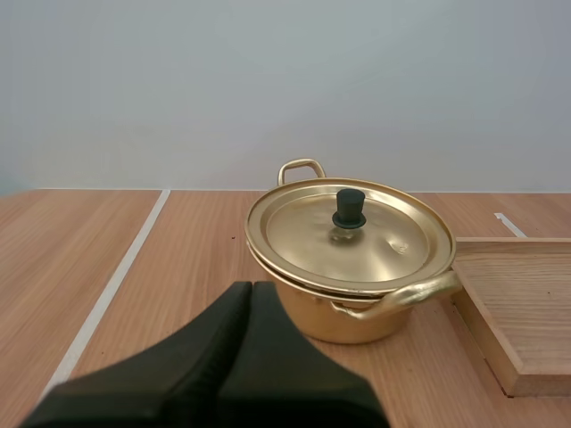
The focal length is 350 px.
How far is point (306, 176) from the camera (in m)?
0.49
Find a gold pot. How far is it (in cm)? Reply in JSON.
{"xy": [353, 251], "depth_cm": 25.7}
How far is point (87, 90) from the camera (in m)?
0.42
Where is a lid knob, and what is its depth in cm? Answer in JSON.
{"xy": [350, 218], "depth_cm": 27.8}
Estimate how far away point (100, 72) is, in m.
0.41
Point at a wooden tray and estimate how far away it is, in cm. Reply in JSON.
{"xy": [512, 303], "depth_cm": 30.5}
